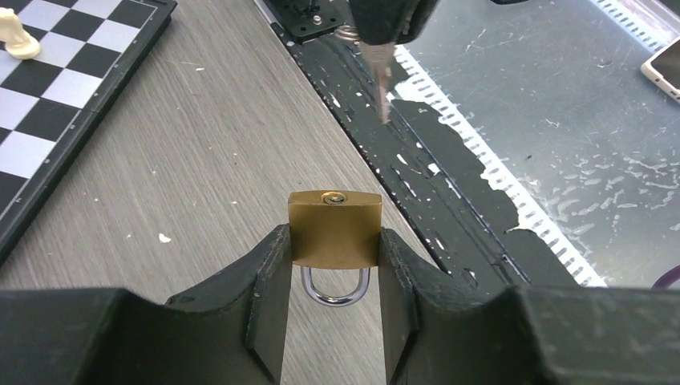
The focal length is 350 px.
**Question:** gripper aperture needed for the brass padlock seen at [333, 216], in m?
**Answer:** It's about 0.04 metres across.

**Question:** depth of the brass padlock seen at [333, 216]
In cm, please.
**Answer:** Looks like 13 centimetres.

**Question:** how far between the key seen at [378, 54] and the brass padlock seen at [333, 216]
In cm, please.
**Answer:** The distance is about 6 centimetres.

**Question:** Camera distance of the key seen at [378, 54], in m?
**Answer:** Roughly 0.11 metres from the viewpoint.

